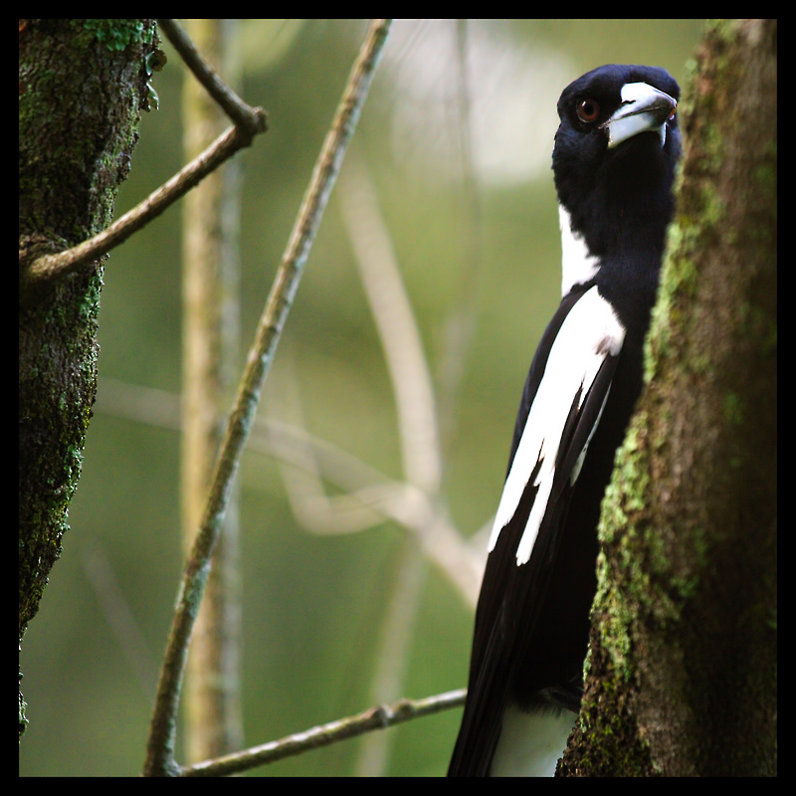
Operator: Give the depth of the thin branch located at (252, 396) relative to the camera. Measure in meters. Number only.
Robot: 0.480
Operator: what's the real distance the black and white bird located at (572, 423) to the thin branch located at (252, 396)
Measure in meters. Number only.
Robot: 0.132
